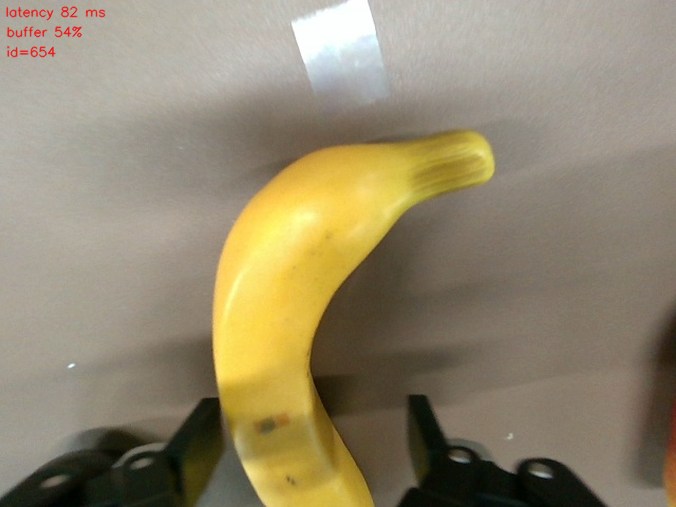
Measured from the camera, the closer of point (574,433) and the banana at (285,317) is the banana at (285,317).
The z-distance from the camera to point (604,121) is 13.5 centimeters.
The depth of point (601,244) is 15.1 centimeters.
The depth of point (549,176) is 14.2 centimeters.
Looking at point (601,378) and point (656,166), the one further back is point (601,378).
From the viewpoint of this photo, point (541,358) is 17.0 centimeters away.
